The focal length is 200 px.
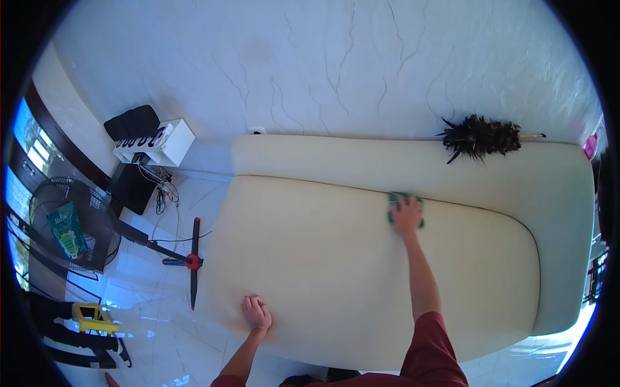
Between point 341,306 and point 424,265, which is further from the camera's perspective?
point 341,306

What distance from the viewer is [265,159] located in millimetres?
810

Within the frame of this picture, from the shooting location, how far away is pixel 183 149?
840mm

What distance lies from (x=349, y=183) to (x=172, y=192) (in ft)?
4.296

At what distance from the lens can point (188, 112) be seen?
29.16 inches

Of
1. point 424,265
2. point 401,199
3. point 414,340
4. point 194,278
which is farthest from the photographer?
point 194,278

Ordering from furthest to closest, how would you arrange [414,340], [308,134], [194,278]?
[194,278], [308,134], [414,340]

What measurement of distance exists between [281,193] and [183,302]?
0.983 m

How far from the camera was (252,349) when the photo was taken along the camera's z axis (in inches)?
16.87

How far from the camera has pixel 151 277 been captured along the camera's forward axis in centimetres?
96.6

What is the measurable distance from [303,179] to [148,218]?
1.395 m

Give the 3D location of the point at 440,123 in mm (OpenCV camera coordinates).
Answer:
(446, -255, 535)

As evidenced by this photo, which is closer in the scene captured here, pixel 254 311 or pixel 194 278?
pixel 254 311

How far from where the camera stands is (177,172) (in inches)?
51.77

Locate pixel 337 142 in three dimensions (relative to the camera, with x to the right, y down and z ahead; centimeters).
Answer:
(10.5, -21.9, 75.4)

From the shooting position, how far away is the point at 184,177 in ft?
4.366

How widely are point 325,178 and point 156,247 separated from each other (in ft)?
2.842

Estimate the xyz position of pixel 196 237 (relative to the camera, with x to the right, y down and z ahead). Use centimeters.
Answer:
(-73.2, 25.6, 110.1)

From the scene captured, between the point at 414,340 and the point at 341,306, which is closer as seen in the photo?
the point at 414,340

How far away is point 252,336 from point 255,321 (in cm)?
5.2

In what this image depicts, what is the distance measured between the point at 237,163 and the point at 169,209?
883mm

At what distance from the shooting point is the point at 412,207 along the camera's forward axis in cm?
58.7

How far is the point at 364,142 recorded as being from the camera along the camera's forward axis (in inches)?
27.88
